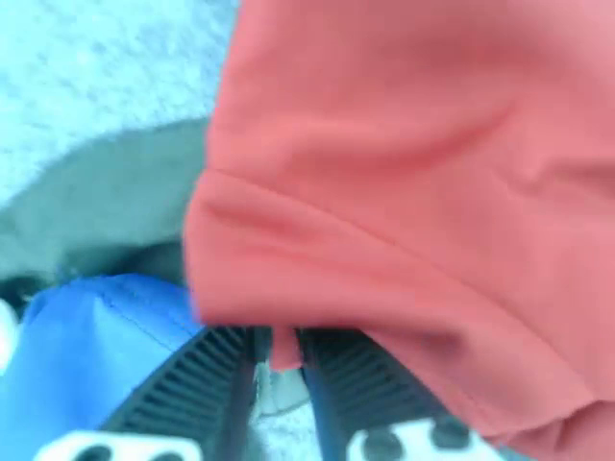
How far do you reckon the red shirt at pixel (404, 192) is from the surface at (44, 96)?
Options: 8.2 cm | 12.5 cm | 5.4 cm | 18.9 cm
12.5 cm

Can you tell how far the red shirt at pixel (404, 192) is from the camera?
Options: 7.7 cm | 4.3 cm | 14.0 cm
14.0 cm

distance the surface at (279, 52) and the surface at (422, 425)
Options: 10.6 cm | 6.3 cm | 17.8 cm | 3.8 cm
10.6 cm

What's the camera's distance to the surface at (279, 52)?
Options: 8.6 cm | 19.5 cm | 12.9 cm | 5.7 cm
12.9 cm

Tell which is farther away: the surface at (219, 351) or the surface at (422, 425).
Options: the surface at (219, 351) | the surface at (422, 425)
the surface at (219, 351)

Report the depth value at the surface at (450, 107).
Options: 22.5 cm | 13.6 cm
13.6 cm

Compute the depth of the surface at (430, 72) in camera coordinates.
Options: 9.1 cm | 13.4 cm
13.4 cm

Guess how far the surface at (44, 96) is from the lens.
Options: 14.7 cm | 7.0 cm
14.7 cm

